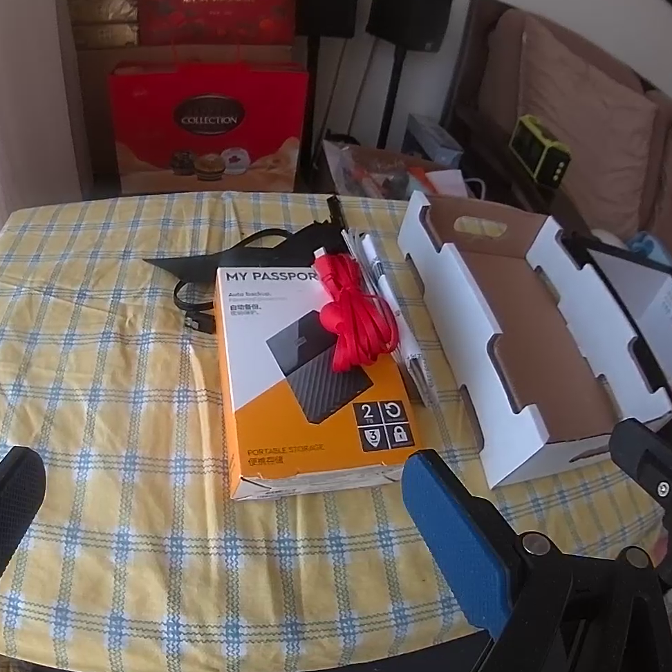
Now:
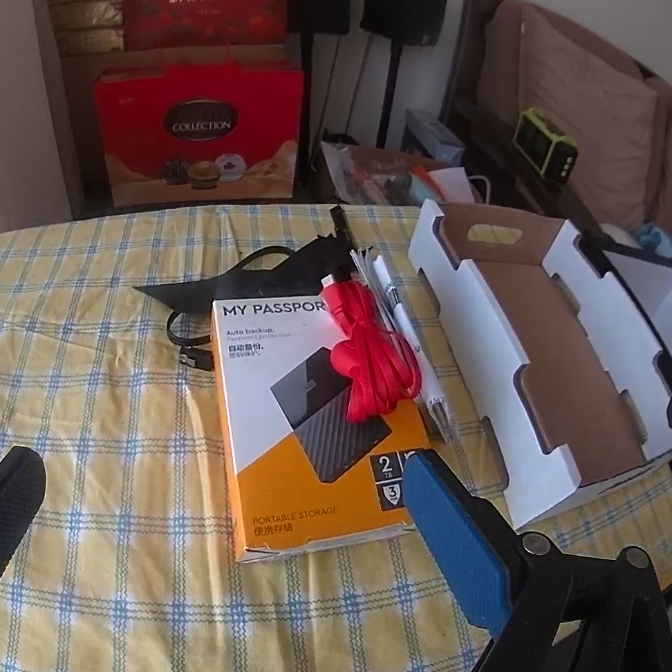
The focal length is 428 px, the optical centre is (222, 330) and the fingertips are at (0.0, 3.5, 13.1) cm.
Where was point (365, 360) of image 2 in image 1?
[350, 319]
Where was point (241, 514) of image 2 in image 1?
[238, 446]
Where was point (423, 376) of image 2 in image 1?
[401, 334]
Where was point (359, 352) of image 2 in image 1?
[345, 312]
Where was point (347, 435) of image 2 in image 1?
[333, 384]
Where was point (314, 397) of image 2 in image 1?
[304, 351]
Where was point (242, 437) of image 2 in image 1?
[240, 383]
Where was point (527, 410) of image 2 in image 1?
[499, 373]
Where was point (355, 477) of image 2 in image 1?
[340, 420]
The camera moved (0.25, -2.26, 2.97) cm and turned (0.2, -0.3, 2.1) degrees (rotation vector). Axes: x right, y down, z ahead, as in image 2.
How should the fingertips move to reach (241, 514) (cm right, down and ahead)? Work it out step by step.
Same point in image 1: (238, 446)
Lens distortion: too large to triangulate
Depth by eye ≈ 17.2 cm
Right of the camera ≈ 0.8 cm
Down from the camera ≈ 7.9 cm
From the fingertips = (right, down, depth) - fingertips = (0.8, 7.9, 17.2) - (0.0, 3.5, 13.1) = (0.8, 4.4, 4.1) cm
Would closing now pinch that exact spot? no
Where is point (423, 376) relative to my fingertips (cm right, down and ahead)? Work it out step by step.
Same point in image 1: (401, 334)
Lens distortion: too large to triangulate
Depth by eye ≈ 19.5 cm
Right of the camera ≈ 10.0 cm
Down from the camera ≈ 2.3 cm
From the fingertips = (right, down, depth) - fingertips = (10.0, 2.3, 19.5) - (0.0, 3.5, 13.1) = (10.0, -1.2, 6.4) cm
Would closing now pinch that exact spot? no
